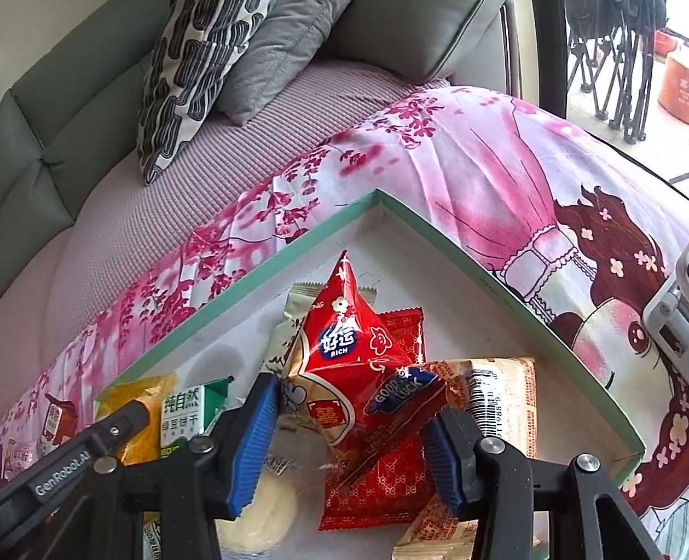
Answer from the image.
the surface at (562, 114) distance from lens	30.9 inches
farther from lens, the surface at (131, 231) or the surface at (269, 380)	The surface at (131, 231)
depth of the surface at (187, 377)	8.9 inches
